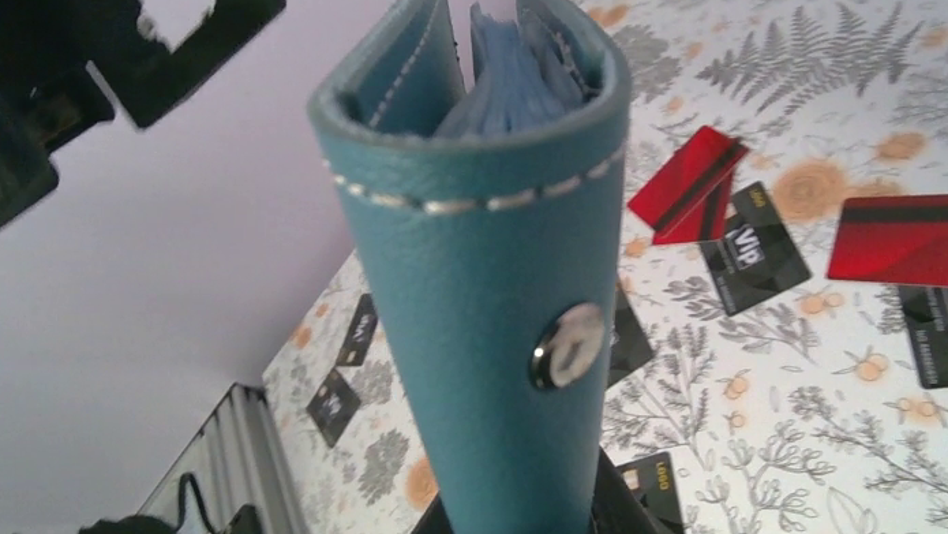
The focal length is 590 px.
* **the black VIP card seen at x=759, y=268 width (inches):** 2.0
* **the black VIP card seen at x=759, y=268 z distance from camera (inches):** 14.0
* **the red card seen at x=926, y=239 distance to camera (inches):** 11.8
